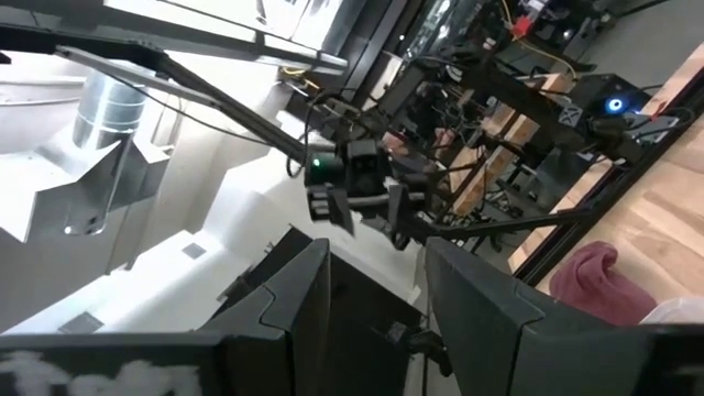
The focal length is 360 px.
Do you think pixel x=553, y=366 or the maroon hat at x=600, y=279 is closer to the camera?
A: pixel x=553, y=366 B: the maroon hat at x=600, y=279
A

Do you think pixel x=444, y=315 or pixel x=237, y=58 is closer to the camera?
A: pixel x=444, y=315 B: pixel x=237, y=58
A

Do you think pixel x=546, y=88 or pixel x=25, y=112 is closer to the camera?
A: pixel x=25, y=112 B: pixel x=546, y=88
B

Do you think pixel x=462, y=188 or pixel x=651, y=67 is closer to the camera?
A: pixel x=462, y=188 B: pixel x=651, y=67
A

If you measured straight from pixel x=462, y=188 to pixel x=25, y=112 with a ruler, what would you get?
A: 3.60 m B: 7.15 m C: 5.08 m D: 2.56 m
D

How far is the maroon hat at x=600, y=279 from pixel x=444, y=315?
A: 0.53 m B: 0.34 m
A

